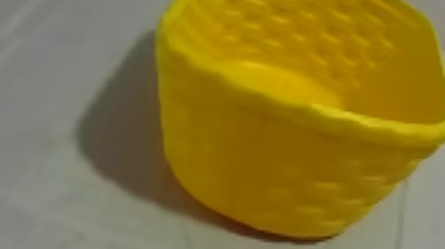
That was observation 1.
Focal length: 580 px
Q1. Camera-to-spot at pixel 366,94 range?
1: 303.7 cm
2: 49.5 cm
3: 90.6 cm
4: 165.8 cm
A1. 2

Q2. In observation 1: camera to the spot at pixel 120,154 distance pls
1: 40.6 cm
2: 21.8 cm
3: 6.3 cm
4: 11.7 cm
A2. 1

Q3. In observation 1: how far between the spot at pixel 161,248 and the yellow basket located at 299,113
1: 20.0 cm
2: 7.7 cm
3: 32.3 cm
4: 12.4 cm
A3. 4

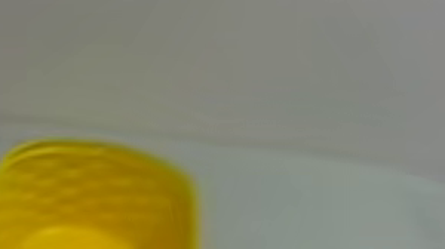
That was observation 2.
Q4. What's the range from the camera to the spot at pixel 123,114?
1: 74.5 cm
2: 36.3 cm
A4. 1

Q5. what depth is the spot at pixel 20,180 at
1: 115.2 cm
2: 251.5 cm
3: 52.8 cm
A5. 3

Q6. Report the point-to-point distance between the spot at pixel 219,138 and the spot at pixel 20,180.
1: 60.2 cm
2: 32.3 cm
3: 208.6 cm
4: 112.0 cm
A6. 2

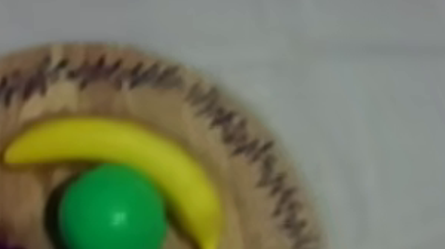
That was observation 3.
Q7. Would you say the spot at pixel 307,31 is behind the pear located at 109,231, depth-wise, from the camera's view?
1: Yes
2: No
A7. 1

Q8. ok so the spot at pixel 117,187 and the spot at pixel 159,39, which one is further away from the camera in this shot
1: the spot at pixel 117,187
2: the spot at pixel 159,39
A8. 2

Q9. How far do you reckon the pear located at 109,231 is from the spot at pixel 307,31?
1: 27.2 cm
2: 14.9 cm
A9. 1

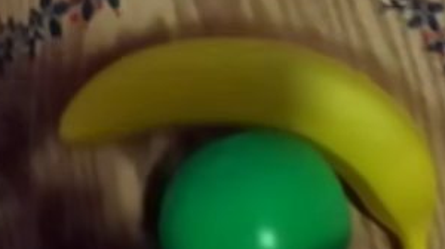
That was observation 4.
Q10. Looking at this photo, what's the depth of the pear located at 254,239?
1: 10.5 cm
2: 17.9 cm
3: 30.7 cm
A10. 2

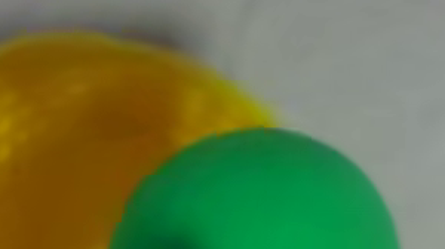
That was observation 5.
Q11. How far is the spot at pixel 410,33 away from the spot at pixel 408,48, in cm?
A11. 1.2 cm.

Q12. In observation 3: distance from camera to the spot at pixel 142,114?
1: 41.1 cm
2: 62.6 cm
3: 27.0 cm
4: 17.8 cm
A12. 1

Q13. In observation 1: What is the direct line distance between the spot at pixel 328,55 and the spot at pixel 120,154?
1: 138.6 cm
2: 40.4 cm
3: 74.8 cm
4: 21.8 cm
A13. 4

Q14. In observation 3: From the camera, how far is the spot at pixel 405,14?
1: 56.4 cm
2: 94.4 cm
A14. 1

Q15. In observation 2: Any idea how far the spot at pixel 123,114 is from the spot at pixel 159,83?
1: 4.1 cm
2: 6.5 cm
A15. 2

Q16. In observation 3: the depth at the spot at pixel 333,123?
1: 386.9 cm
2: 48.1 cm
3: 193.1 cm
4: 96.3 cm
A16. 2

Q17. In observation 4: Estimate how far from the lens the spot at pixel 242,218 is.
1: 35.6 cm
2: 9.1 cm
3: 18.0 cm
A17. 3

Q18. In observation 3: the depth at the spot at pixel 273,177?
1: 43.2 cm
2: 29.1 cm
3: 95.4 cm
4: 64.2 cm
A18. 1

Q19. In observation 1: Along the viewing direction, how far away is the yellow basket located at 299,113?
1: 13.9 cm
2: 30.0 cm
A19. 2

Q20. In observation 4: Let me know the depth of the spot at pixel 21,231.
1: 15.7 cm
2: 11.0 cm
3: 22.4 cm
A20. 3

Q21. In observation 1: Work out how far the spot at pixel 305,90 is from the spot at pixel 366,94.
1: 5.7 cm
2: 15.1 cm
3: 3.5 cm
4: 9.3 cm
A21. 1

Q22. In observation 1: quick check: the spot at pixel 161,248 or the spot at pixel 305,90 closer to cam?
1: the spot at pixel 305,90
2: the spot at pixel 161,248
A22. 2

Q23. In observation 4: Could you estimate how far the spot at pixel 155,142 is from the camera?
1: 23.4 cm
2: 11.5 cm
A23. 1

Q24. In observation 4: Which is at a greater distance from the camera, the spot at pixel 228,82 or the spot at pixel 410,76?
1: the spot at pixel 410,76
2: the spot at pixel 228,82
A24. 1

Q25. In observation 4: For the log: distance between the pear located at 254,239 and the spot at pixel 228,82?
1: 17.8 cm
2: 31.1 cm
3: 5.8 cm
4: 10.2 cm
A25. 3

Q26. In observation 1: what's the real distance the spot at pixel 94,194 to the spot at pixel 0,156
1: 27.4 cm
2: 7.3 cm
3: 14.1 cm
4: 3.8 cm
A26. 2

